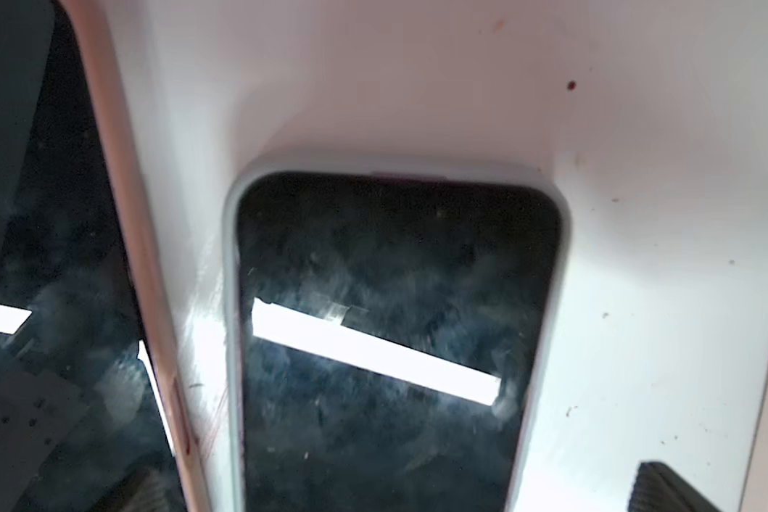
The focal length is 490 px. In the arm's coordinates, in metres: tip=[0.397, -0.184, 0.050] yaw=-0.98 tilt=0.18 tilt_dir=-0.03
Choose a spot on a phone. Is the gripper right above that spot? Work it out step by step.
Phone: at (391, 273)
Going straight down, the gripper lands at: (385, 380)
Offset right in the picture ~ 0.002 m
Offset up in the picture ~ 0.028 m
Picture right, in the arm's axes = (cos(yaw), sin(yaw)) = (cos(-0.98), sin(-0.98)) = (0.557, -0.830)
Picture up, in the arm's axes = (-sin(yaw), cos(yaw)) = (0.830, 0.557)
Move = offset right * picture right + offset up * picture up = 0.002 * (0.557, -0.830) + 0.028 * (0.830, 0.557) = (0.024, 0.014) m
Goal = tip + move = (0.397, -0.184) + (0.024, 0.014) = (0.421, -0.170) m
Length of the move = sqrt(0.024**2 + 0.014**2) = 0.028 m
Lined up (within 0.02 m)? 0.028 >= 0.02, so no
